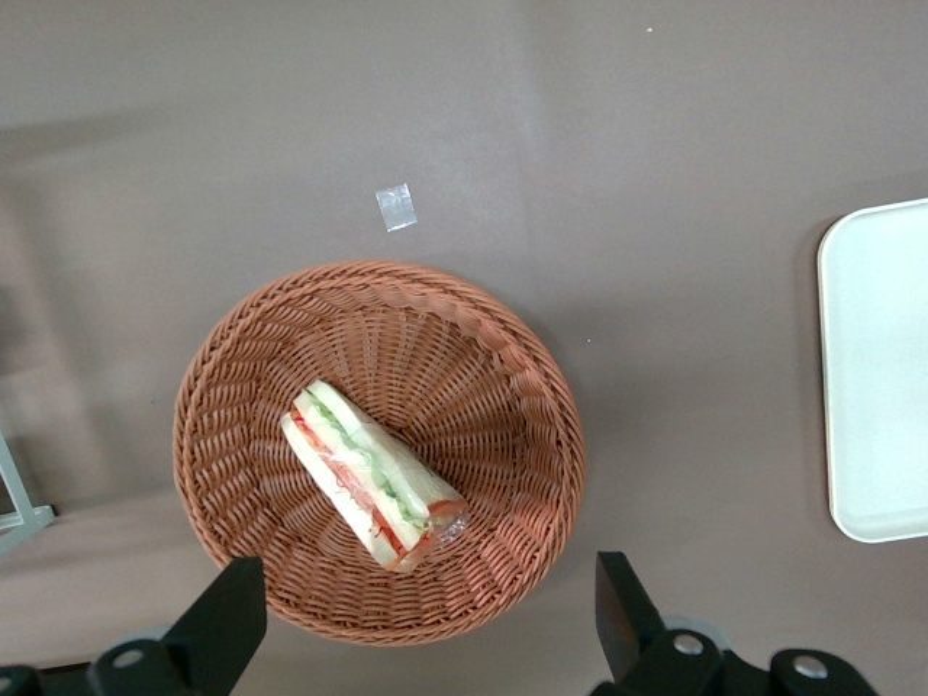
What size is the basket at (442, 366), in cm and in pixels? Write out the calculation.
Actual span: about 29.3 cm
Edge pixels: (174, 453), (583, 453)
Apparent span = 583 - 174 = 409 px
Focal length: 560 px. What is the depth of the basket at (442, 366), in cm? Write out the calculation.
Distance from the camera = focal length * actual span / apparent span = 560 * 29.3 / 409 = 40.1 cm
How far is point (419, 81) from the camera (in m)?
0.402
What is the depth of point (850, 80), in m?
0.392
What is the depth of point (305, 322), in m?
0.417
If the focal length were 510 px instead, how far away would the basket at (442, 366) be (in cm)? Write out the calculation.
Distance from the camera = focal length * actual span / apparent span = 510 * 29.3 / 409 = 36.5 cm
